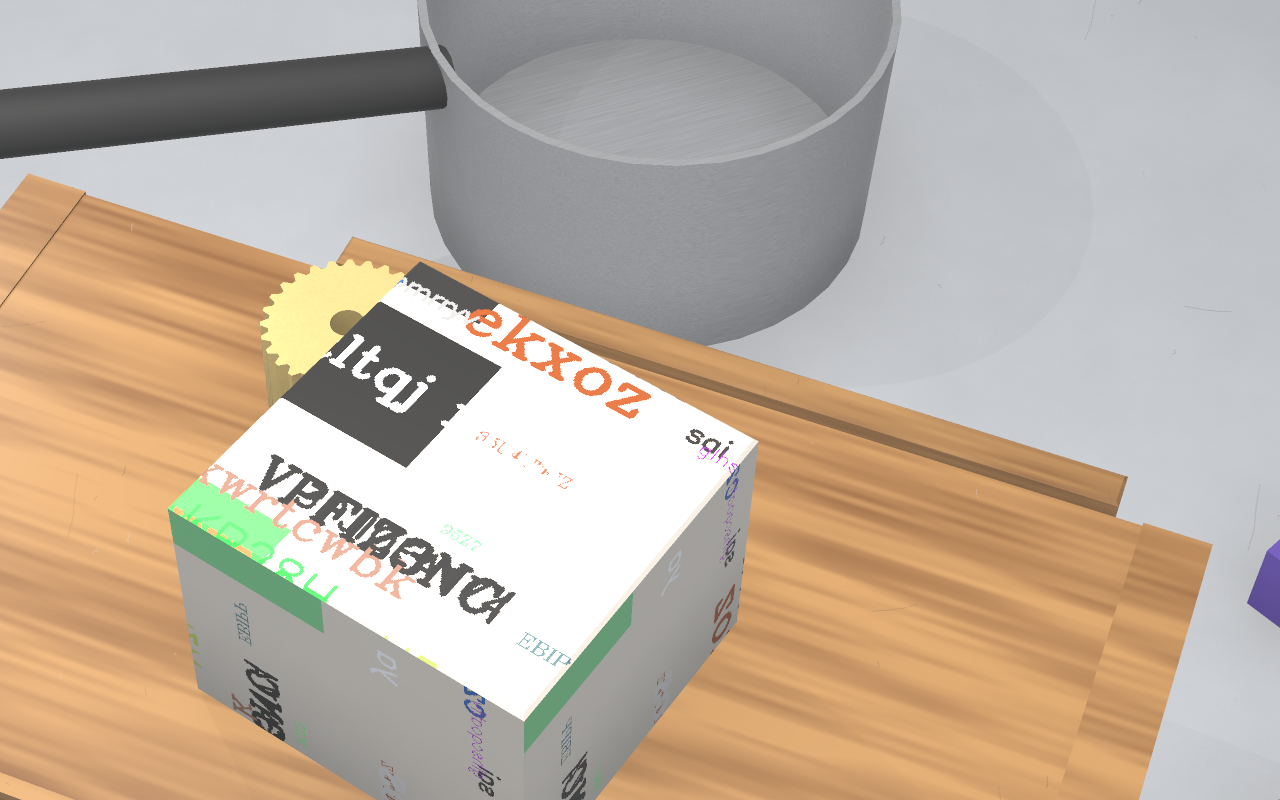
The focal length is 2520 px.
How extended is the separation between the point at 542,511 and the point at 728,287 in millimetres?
413

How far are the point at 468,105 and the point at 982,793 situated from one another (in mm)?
401

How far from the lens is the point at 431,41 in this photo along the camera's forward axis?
0.86 meters

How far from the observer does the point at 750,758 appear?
0.52 meters

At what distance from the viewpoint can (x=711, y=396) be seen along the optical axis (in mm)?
579

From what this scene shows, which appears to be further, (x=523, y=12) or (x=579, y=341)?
(x=523, y=12)

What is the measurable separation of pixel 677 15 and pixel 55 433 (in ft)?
1.58

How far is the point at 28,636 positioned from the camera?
0.53 metres

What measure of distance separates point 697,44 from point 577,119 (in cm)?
6.5

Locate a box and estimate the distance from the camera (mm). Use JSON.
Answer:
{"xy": [464, 555], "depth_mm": 470}

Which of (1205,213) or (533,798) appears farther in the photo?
(1205,213)

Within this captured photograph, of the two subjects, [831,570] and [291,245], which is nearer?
[831,570]

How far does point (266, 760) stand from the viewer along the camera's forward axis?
1.679 feet

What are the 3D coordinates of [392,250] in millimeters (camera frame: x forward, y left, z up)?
(780, 77, 46)

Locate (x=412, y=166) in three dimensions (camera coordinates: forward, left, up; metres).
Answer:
(0.957, 0.087, 0.089)

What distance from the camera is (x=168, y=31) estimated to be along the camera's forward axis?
1.00 metres

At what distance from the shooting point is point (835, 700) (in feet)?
1.73

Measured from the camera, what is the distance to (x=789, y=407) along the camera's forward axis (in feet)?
2.46
